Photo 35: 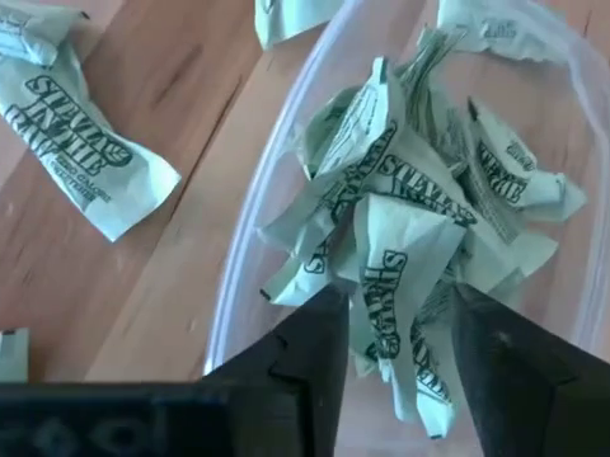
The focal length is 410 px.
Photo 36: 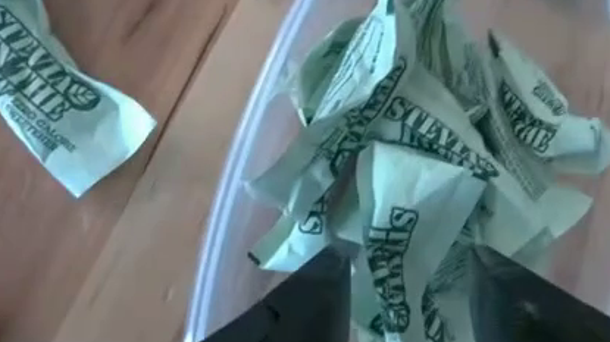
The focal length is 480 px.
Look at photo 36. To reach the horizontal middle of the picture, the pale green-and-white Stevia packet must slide right.
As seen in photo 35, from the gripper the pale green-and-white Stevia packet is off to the left.
